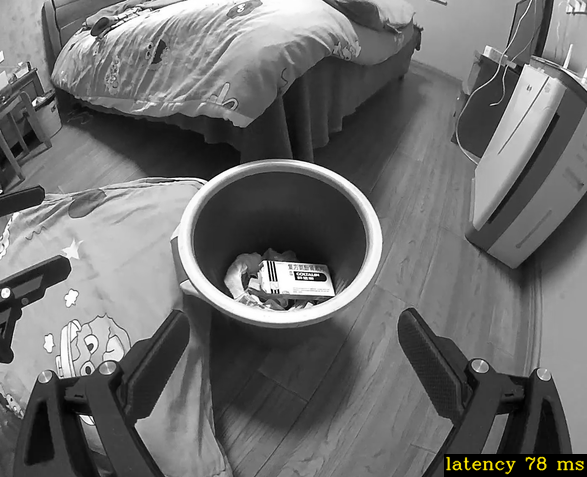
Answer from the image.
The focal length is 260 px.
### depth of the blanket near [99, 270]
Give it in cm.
29.5

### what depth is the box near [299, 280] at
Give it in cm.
45.2

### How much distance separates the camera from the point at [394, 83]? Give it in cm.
152.4

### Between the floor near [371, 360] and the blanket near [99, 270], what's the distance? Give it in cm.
51.4

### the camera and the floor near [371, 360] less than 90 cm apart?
yes

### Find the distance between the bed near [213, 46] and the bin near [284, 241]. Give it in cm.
42.8

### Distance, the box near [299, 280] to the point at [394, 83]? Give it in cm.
175.7

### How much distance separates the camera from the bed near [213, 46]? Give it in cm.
39.7

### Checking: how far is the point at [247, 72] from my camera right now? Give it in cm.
32.3

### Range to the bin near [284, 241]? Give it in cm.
50.2

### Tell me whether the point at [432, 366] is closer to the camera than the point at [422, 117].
yes

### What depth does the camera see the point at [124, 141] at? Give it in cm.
88.6

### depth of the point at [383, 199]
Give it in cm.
75.3

